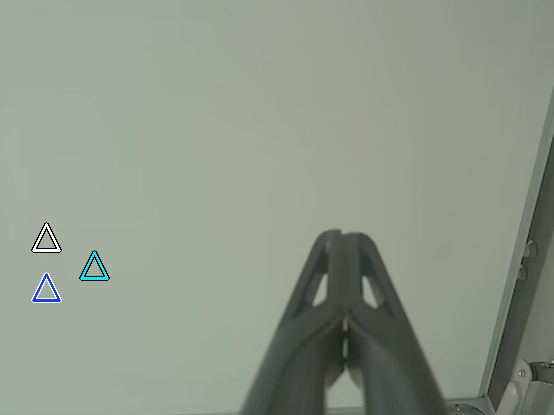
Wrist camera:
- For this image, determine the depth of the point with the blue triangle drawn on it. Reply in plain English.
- Roughly 905 millimetres from the viewpoint.
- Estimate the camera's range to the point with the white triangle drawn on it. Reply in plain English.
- That's 854 millimetres.
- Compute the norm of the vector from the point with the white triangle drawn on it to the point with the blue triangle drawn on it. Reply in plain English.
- Estimated: 110 millimetres.
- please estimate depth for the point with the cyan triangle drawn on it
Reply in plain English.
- 879 millimetres from the camera.
